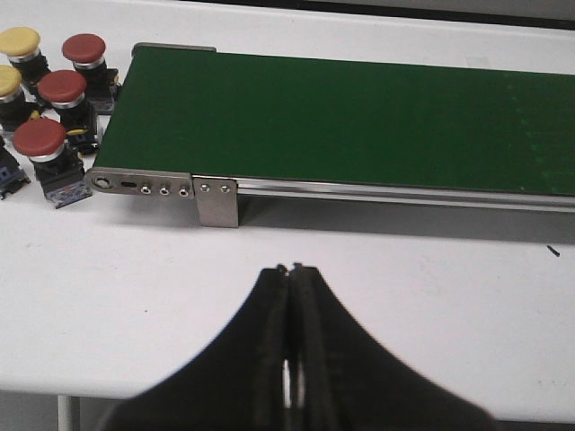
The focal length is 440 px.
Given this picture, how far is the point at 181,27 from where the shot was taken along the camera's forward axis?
55.9 cm

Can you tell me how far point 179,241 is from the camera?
38.1cm

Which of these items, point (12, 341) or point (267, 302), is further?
point (12, 341)

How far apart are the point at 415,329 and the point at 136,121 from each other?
28.0 cm

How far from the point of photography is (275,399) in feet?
0.217

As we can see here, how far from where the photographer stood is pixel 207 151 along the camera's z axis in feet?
1.148

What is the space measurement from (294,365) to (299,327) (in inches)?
0.57

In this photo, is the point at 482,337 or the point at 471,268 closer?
the point at 482,337

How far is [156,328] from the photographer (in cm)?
33.7

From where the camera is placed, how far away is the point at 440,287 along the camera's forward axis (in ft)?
1.214

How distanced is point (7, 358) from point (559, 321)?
1.386ft

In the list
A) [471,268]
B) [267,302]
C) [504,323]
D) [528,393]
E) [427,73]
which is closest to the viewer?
[267,302]

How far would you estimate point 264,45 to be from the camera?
1.793 feet

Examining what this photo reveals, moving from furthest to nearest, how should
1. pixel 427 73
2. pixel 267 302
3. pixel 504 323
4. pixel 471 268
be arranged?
pixel 427 73 > pixel 471 268 > pixel 504 323 > pixel 267 302

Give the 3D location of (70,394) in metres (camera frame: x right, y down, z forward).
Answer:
(-0.153, 0.140, 0.312)

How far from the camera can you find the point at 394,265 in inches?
14.95

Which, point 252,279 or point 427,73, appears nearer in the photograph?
point 252,279

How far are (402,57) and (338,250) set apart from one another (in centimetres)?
29.2

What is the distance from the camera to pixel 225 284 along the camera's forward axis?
0.361 m

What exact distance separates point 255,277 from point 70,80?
0.231 meters

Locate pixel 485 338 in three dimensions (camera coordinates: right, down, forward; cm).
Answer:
(15.4, 11.2, 34.7)

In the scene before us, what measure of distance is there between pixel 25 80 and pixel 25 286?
0.206 meters

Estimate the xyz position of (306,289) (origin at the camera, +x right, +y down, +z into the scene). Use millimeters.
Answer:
(4, 22, 105)
